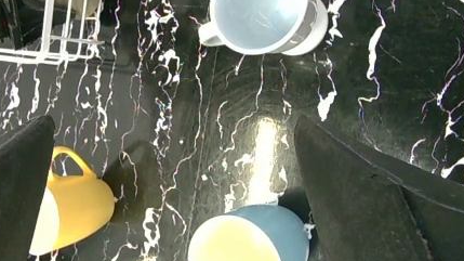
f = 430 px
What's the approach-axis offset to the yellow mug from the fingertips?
10.9 cm
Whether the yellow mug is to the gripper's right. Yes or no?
No
